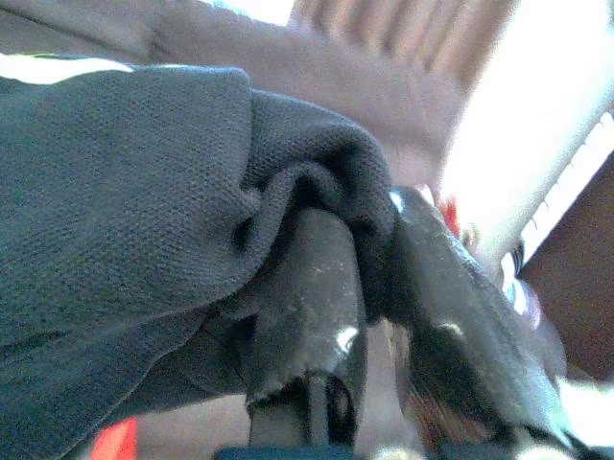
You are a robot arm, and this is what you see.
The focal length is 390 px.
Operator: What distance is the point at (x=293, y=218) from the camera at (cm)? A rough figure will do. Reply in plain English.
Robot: It's roughly 8 cm from the lens.
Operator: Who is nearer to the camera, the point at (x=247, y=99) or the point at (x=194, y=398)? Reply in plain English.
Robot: The point at (x=247, y=99), by the look of it.
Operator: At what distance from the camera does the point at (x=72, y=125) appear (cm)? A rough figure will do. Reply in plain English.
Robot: Approximately 8 cm.
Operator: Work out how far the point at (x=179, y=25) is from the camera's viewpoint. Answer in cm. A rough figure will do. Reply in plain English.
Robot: 89 cm or so.
